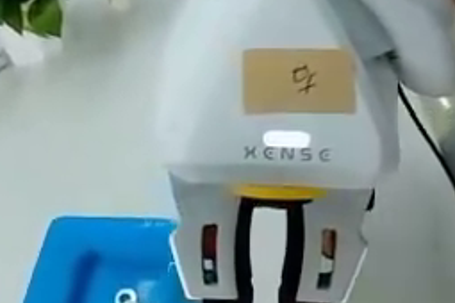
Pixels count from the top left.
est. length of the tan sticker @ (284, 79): 2.5 centimeters
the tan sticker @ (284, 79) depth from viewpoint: 8.0 centimeters
